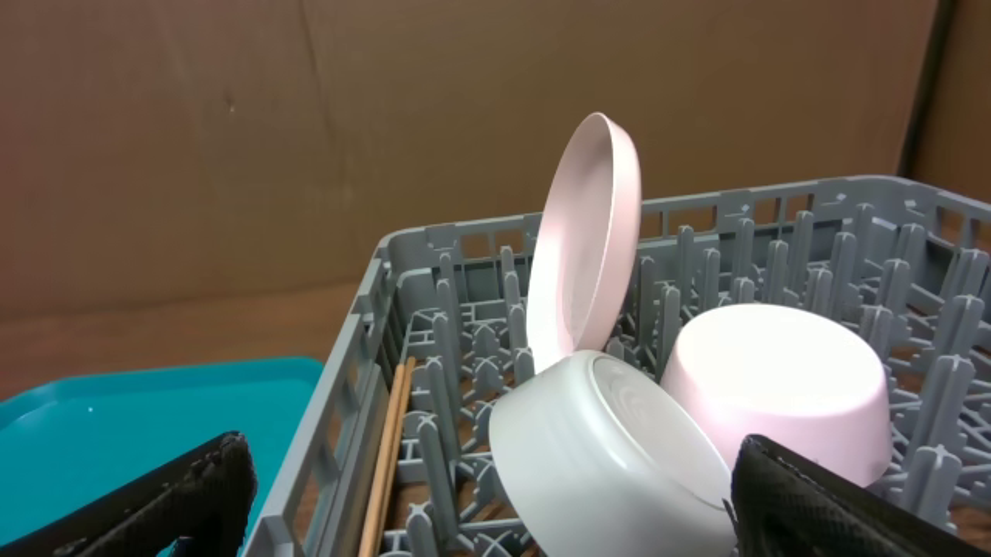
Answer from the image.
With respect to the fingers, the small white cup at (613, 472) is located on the right.
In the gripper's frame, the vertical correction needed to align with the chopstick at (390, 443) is 0.167 metres down.
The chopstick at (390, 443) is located 0.257 metres from the end effector's fingertips.
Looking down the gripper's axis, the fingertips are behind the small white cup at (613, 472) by 0.060 metres.
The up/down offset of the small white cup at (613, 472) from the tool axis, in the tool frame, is 0.065 metres down.
